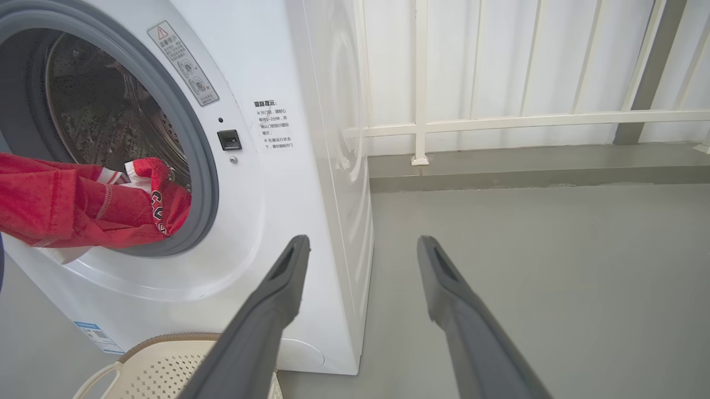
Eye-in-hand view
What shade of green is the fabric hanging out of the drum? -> It is red, not green.
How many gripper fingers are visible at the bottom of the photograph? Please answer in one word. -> Two
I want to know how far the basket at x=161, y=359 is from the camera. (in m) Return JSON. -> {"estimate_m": 0.500}
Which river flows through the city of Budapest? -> The Danube flows through Budapest.
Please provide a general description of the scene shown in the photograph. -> A front-loading washing machine stands with its door open on a plain grey floor, and red fabric hangs out of its drum. A light-coloured basket rests in front of the machine, and a pale railing runs along the background. Two dark gripper fingers extend into view from the bottom edge.
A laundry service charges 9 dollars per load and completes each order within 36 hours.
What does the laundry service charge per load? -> 9 dollars
